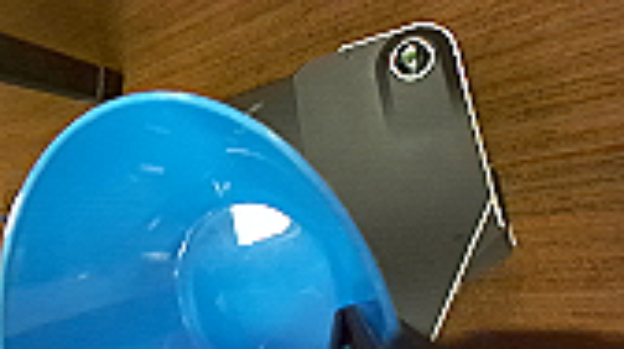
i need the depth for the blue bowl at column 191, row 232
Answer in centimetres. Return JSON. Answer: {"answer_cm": 19.3}
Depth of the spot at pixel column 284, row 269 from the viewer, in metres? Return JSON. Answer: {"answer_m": 0.169}
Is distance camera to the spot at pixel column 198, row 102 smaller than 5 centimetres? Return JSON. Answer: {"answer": false}
